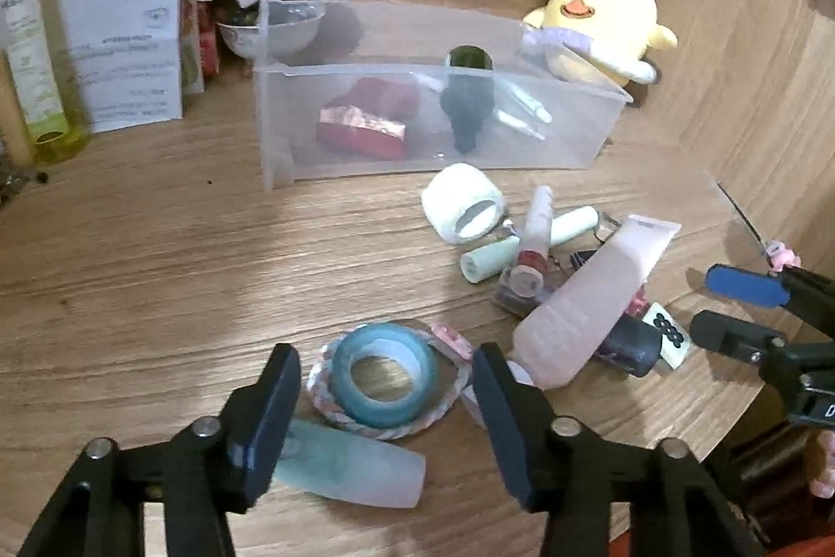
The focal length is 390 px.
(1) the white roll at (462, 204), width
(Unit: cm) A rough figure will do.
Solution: The white roll at (462, 204): about 4 cm.
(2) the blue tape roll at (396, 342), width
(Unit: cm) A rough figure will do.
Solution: The blue tape roll at (396, 342): about 4 cm.
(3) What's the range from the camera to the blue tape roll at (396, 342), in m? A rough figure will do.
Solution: The camera is 0.16 m from the blue tape roll at (396, 342).
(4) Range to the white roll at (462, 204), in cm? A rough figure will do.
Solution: Roughly 19 cm from the viewpoint.
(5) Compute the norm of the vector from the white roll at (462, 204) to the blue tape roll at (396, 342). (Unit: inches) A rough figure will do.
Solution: ~3 in
